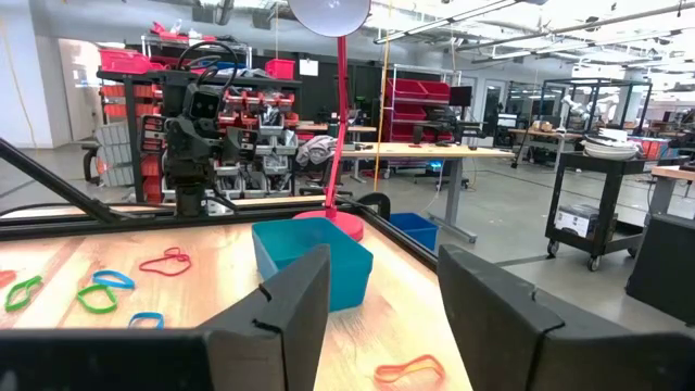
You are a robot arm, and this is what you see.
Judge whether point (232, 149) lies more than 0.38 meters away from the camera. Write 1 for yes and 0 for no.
1

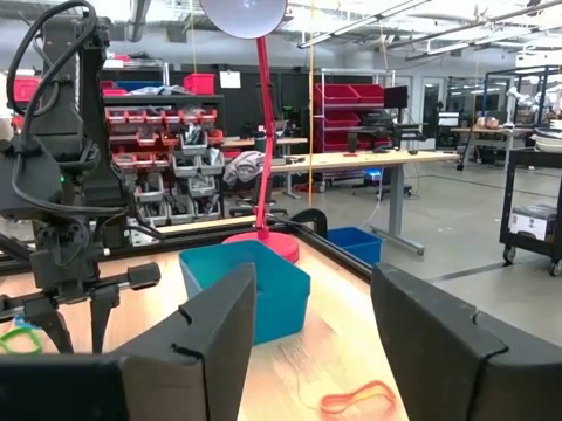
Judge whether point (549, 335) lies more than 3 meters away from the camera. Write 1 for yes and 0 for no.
0

